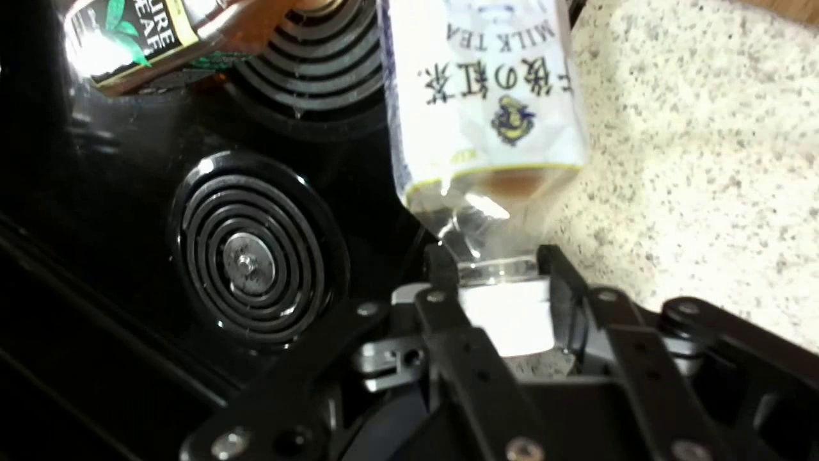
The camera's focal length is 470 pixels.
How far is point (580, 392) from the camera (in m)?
0.094
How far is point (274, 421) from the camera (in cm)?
8.3
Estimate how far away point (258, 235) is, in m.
0.395
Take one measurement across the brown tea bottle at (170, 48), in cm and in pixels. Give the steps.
True span ≈ 13.4 cm
Edges: (66, 48), (262, 48)
Span in pixels = 262 − 66 = 196 px
